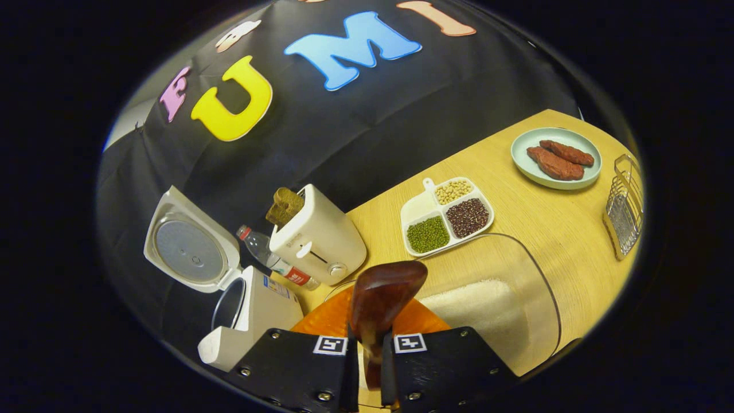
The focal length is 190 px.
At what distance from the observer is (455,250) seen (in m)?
0.249

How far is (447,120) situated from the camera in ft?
1.465

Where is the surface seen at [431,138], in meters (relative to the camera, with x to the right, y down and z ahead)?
(0.185, -0.239, 0.484)

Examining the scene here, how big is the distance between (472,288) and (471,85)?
59.0cm

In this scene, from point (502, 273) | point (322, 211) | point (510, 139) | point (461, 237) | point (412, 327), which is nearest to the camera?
point (412, 327)

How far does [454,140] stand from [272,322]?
25.44 inches

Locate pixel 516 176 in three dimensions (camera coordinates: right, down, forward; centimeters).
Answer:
(27.7, -7.3, 26.0)

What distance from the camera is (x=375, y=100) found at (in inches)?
16.92

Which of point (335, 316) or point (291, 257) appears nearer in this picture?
point (335, 316)

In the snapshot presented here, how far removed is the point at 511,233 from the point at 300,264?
334 millimetres

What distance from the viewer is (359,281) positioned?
7.3 centimetres

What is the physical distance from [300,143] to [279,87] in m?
0.227

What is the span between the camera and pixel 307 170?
54.6cm

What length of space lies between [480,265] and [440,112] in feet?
1.531

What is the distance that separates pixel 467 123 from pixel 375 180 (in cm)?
35.7

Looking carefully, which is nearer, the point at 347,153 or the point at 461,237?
the point at 461,237

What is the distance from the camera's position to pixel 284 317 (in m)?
0.223

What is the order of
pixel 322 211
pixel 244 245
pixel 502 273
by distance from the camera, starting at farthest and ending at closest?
1. pixel 244 245
2. pixel 322 211
3. pixel 502 273

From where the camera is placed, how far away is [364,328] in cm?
7.8

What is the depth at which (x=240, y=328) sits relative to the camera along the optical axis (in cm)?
14.2

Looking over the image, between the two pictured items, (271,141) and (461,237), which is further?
(271,141)

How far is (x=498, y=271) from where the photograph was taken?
180mm

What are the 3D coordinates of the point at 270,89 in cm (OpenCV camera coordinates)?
(-29.5, -41.7, 38.4)
